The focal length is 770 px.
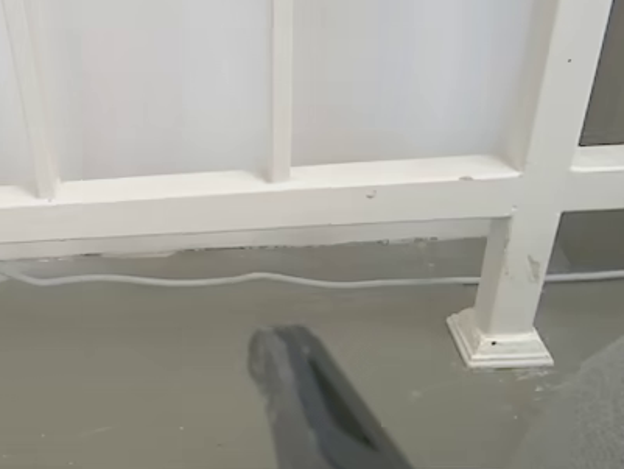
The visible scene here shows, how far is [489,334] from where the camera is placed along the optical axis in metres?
0.77

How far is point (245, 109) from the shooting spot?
882 mm

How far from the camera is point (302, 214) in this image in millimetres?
663

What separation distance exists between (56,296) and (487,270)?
0.44m

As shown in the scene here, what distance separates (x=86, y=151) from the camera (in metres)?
0.89

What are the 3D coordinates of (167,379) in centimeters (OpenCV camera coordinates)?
(-13.3, 13.8, 71.8)

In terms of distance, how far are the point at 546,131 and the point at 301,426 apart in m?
0.61

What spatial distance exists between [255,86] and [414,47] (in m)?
0.17

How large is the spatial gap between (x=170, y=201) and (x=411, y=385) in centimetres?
27.6

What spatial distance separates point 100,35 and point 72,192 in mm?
258

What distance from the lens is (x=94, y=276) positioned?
862mm

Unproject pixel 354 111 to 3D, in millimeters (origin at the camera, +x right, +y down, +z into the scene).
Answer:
(42, -136, 910)

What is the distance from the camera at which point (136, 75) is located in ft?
2.79

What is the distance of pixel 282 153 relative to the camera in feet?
2.11

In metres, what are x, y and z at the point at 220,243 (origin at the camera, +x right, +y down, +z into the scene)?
(-0.107, 0.010, 0.926)

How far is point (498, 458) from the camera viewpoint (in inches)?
25.98

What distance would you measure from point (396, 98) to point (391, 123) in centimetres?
2.9

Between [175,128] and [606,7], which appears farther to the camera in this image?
[175,128]

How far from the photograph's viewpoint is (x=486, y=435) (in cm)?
68.1
